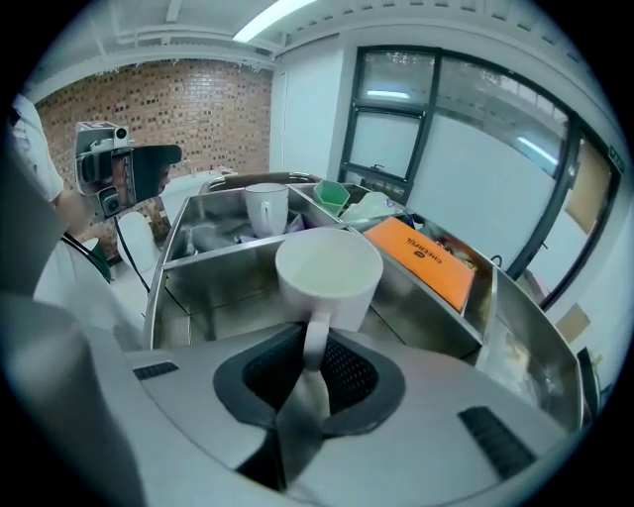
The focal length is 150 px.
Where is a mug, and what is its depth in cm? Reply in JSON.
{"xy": [267, 199], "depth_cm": 22.7}
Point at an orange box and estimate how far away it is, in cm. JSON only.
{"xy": [446, 273], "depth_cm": 14.1}
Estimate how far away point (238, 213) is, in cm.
32.3
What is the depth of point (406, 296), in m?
0.142
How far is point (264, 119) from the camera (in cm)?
195.8
